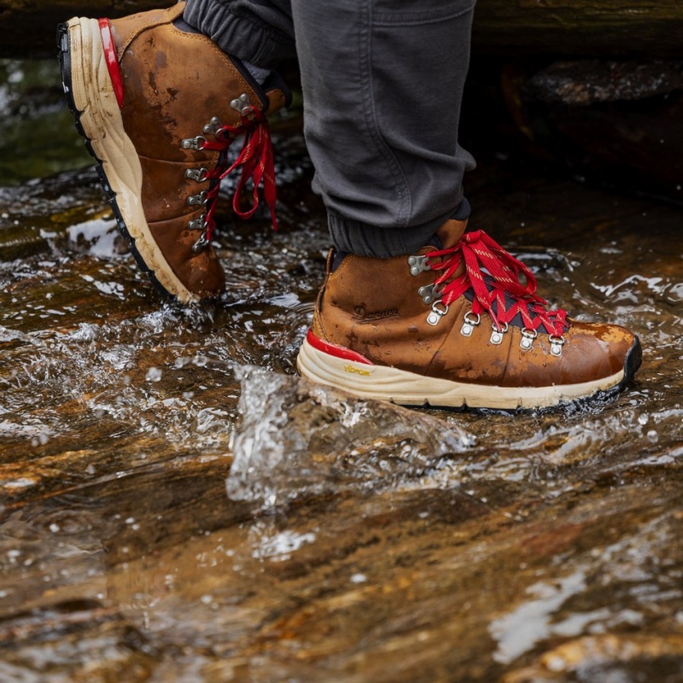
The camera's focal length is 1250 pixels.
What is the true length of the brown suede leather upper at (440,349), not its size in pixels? 27.4 centimetres
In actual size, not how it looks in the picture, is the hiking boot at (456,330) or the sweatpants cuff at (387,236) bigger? the hiking boot
